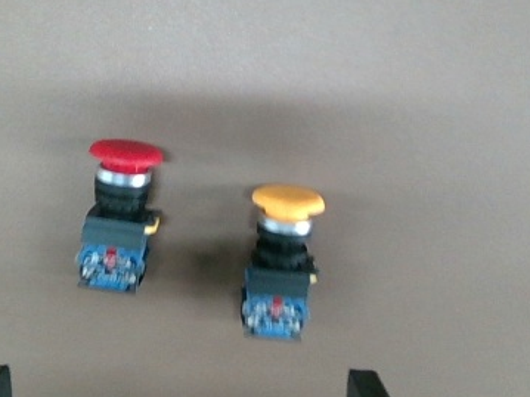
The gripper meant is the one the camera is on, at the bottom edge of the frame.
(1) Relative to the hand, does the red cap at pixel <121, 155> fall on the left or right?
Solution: left
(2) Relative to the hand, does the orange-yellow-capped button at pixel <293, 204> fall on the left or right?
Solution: right
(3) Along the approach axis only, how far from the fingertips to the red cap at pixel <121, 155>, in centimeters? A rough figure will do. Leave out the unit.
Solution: 14
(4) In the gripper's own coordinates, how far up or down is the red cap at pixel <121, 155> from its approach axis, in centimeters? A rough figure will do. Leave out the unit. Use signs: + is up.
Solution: 5
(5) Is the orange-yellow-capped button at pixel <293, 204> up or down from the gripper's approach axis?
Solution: up
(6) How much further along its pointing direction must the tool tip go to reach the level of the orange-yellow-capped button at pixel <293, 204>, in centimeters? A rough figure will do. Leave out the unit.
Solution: 14
